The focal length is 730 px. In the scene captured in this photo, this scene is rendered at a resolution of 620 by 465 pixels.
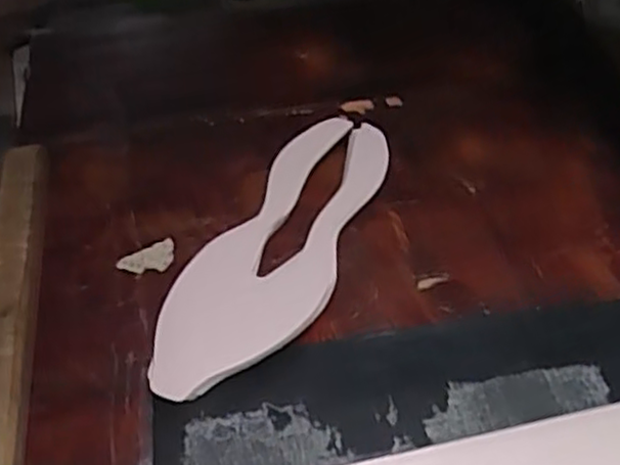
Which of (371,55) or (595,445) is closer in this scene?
(595,445)

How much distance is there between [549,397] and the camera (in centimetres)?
46.3

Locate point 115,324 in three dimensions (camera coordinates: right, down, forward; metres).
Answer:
(-0.135, 0.064, 0.509)

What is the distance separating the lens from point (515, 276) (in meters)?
0.531

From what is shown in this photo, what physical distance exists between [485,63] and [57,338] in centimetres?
45.4

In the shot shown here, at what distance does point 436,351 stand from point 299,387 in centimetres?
9.4

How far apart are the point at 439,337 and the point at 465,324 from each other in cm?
2.2

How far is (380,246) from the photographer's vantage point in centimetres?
55.5

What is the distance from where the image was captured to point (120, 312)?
0.519m

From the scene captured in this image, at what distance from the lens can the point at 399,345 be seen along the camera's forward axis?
0.489 meters

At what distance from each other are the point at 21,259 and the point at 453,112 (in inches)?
15.15

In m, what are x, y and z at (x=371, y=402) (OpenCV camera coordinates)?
(0.039, 0.106, 0.459)

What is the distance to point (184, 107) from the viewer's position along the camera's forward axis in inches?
26.66

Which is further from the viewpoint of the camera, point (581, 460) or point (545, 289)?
point (545, 289)

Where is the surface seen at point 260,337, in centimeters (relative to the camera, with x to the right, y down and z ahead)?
(-3.2, 6.7, 46.9)

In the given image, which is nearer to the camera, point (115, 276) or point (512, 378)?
point (512, 378)

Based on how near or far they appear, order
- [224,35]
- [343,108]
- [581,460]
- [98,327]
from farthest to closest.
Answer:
[224,35], [343,108], [98,327], [581,460]

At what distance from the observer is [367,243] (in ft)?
1.832

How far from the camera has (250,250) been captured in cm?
53.2

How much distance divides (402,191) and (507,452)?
23.9 centimetres

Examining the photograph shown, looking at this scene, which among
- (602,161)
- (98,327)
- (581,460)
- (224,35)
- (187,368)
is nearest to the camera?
(581,460)

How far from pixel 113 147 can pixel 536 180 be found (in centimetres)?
35.8

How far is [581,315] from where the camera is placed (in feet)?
1.658
